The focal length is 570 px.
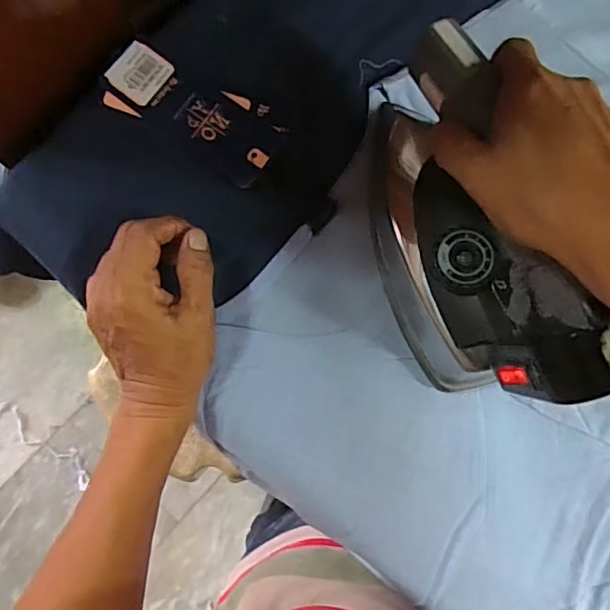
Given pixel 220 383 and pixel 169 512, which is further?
pixel 169 512

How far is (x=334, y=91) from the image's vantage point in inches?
15.28

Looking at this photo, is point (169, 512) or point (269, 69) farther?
point (169, 512)

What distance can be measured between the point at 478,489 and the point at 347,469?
91mm

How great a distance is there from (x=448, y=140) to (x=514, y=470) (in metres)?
0.233

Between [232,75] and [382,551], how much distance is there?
32.7cm

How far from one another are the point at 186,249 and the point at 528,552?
29.6 cm

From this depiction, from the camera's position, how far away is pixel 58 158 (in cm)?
35.8

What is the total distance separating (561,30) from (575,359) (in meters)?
0.276

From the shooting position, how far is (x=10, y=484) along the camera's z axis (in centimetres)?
112.4

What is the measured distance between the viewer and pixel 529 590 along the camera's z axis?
373 millimetres

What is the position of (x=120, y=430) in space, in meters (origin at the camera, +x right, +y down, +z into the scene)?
(-0.107, 0.073, 0.332)

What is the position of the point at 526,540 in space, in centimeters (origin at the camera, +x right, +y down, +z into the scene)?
(14.7, 15.7, 37.8)

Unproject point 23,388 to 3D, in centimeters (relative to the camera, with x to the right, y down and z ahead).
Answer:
(-55.6, 16.6, 112.6)

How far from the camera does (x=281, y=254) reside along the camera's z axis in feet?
1.228

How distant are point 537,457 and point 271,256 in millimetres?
226

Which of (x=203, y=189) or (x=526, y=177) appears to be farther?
(x=203, y=189)

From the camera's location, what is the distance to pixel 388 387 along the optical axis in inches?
14.83

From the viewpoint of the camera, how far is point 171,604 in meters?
1.153

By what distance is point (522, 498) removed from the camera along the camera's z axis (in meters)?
0.382

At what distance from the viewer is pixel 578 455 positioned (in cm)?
38.8

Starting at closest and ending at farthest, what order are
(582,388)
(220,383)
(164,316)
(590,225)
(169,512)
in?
(590,225) → (582,388) → (164,316) → (220,383) → (169,512)

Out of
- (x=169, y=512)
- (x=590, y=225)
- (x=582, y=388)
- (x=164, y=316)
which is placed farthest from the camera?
(x=169, y=512)
